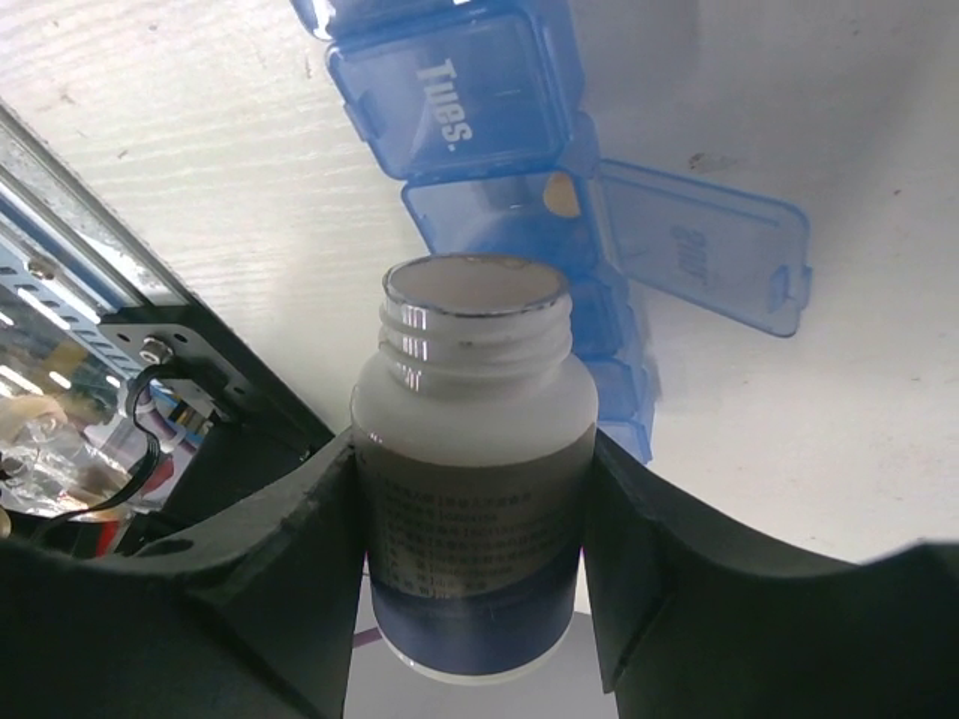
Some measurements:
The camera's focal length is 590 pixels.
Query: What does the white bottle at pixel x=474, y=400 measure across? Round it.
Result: Somewhere near 4 cm.
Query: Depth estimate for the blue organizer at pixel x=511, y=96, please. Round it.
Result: 10 cm.
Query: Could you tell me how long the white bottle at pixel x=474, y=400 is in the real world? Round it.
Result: About 9 cm, I think.
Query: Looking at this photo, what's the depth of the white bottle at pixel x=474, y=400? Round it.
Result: It's roughly 10 cm from the lens.
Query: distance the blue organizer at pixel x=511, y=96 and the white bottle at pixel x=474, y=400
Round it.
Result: That's roughly 5 cm.
